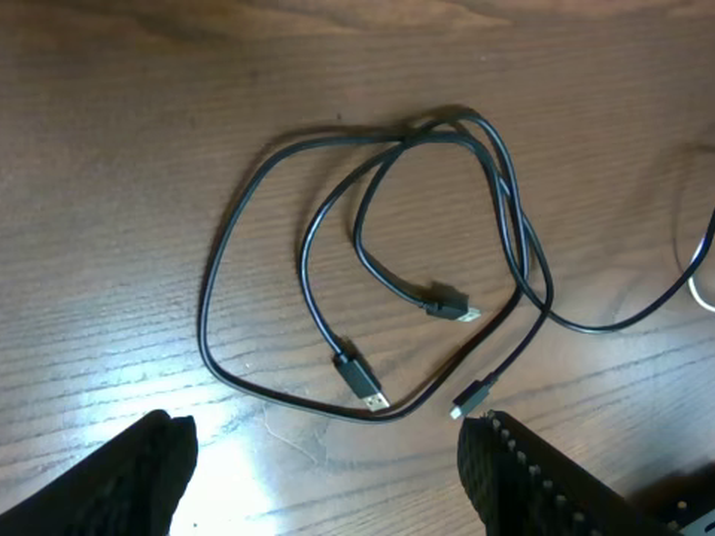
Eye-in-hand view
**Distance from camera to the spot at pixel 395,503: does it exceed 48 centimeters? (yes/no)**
No

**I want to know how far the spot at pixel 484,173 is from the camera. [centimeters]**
30.1 centimeters

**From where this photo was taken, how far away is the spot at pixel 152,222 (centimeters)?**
22.2 centimeters

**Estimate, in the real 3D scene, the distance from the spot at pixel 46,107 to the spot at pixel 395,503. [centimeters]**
28.8 centimeters

